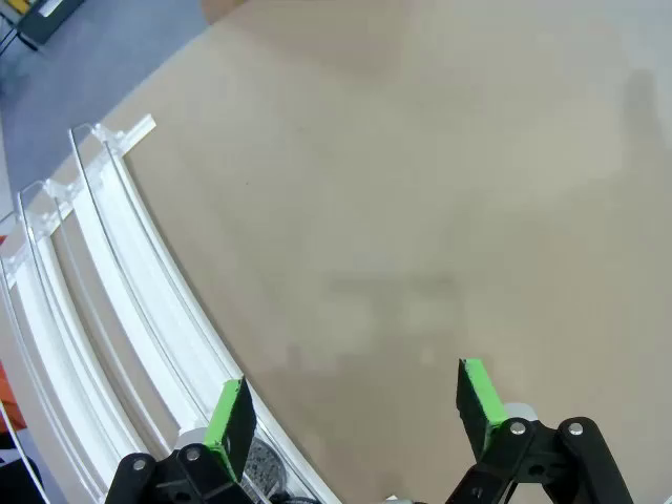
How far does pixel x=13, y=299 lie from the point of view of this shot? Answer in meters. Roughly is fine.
Roughly 0.30 meters.
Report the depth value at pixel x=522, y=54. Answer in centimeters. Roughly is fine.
The camera is 26 centimeters from pixel x=522, y=54.
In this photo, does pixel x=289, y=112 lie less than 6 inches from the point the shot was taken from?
nope
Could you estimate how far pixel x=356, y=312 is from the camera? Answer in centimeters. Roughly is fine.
That's 25 centimeters.
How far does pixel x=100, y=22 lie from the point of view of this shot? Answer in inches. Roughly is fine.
Its depth is about 51 inches.
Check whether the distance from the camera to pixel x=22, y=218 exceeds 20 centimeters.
yep
